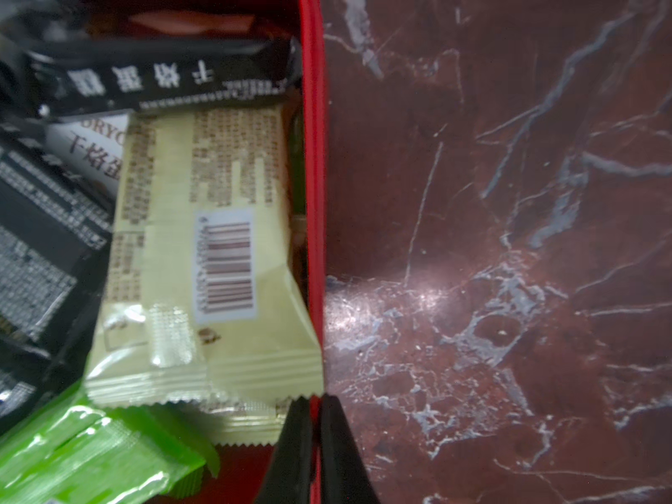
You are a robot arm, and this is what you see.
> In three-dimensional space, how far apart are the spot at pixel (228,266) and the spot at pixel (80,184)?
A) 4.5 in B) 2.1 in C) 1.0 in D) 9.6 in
B)
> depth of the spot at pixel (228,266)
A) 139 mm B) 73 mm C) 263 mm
B)
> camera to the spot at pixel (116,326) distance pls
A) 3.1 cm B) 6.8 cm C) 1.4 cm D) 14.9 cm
B)
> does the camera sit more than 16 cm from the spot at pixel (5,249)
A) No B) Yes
A)
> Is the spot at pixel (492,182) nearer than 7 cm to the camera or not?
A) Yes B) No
B)
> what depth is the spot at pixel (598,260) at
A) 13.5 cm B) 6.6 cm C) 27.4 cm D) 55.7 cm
A)
